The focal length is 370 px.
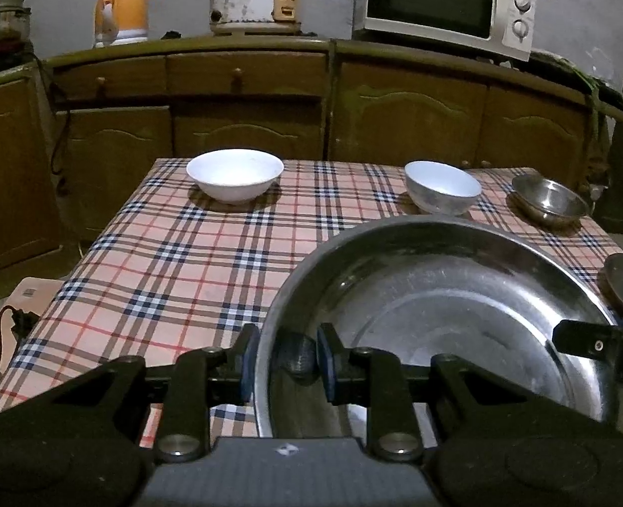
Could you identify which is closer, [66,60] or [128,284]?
[128,284]

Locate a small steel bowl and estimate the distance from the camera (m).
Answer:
[550, 199], 0.659 m

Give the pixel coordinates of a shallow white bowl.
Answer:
(235, 174)

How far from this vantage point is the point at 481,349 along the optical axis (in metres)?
0.191

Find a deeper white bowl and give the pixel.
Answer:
[442, 186]

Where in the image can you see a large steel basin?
(442,307)

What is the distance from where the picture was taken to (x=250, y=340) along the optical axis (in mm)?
128

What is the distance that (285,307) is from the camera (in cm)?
16.0

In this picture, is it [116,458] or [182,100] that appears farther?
[182,100]

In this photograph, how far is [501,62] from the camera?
88.3 centimetres

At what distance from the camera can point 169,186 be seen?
0.608 metres

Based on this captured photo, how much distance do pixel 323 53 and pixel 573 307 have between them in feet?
2.486

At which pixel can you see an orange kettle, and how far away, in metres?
(121, 11), 0.768 metres

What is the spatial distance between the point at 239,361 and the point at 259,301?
299 mm

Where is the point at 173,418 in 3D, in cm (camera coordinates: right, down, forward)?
(-2.8, 3.4, 6.7)

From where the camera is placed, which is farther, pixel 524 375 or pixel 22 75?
pixel 22 75

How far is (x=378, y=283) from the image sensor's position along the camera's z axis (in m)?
0.205

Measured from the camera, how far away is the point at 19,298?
1.685 feet

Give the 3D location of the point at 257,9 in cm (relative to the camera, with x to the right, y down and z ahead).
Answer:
(-13.6, -64.6, 83.0)

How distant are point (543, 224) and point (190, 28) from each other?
1.282 m

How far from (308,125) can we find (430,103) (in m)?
0.307

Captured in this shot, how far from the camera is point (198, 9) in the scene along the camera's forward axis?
1.102m

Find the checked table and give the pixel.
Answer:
[192, 267]
